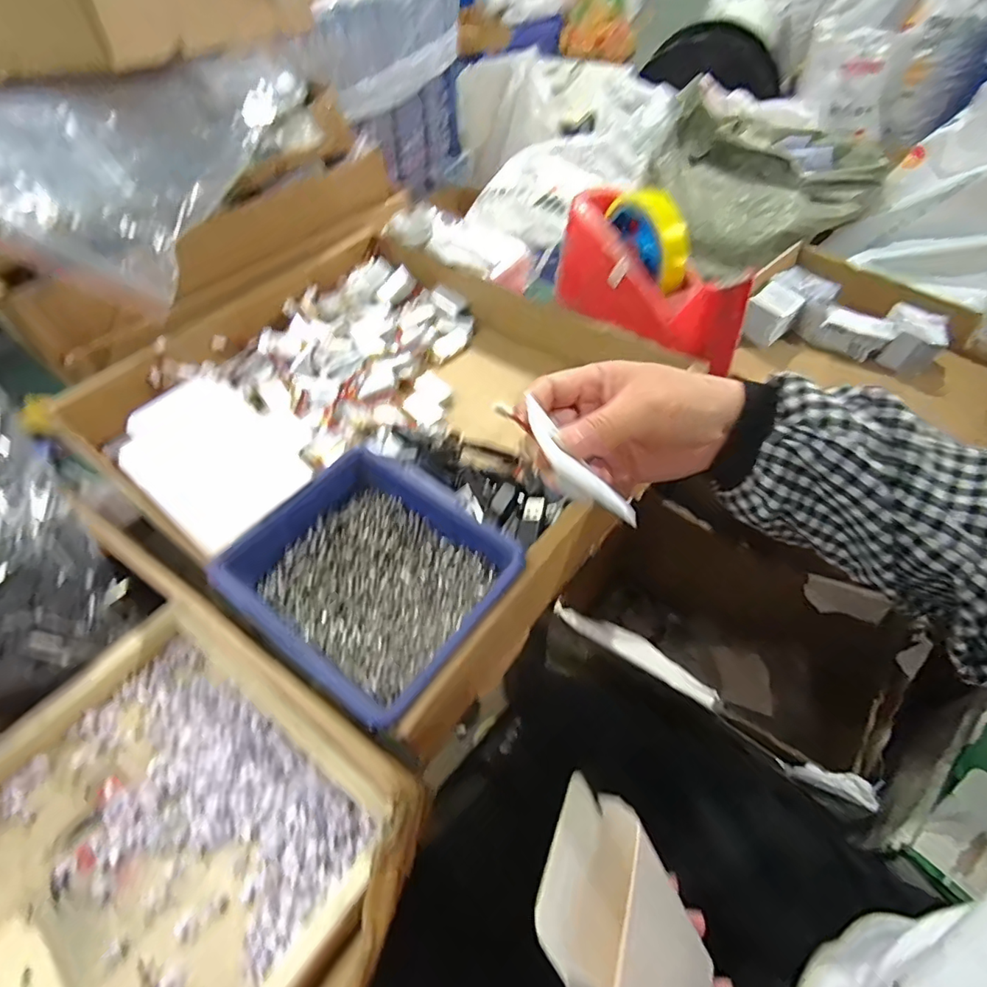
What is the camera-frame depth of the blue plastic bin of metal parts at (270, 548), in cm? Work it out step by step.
Edges: (266, 516), (445, 665)
True span parallel to the image plane ~ 13.8 cm
Span in pixels = sqrt((445 - 266)**2 + (665 - 516)**2) = 233 px
Focal length ~ 530 px
Depth = focal length * true span / span in pixels = 530 * 13.8 / 233 = 31.4 cm
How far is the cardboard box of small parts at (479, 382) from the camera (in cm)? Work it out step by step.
Edges: (58, 394), (464, 716)
True span parallel to the image plane ~ 40.8 cm
Span in pixels = sqrt((464 - 58)**2 + (716 - 394)**2) = 518 px
Depth = focal length * true span / span in pixels = 530 * 40.8 / 518 = 41.7 cm
